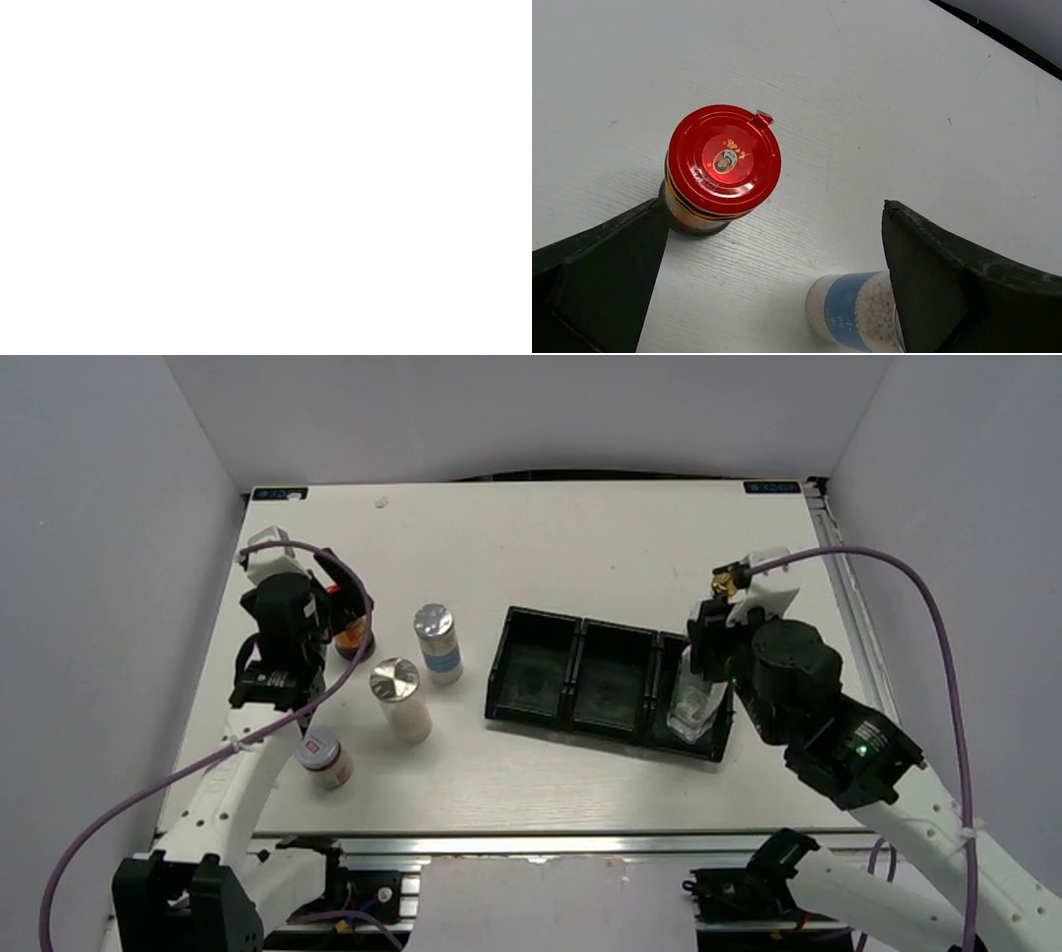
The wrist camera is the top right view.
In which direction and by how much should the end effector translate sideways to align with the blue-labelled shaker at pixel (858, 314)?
0.054 m to the right or so.

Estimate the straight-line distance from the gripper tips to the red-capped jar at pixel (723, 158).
About 0.079 m straight-line.

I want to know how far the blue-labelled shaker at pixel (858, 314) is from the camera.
Roughly 0.262 m from the viewpoint.

